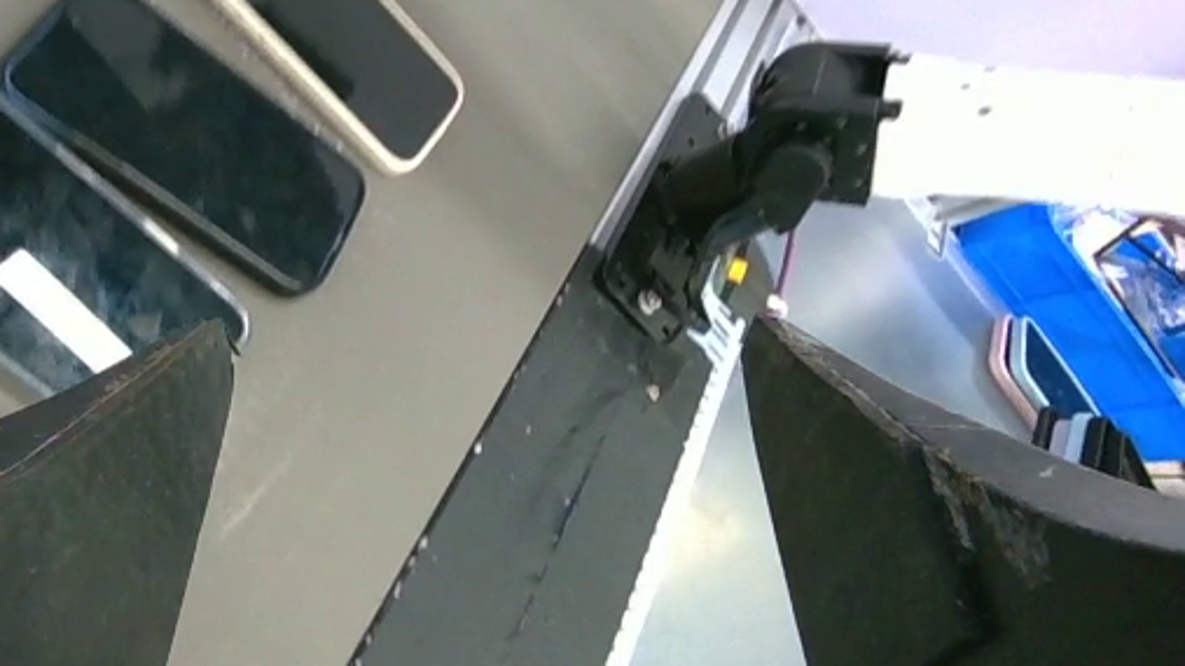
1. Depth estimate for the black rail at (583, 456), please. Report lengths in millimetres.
468 mm
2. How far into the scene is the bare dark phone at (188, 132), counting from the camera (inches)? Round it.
15 in
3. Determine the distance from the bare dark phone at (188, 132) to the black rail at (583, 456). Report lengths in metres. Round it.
0.25 m
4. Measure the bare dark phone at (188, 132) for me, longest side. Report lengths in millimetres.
152 mm
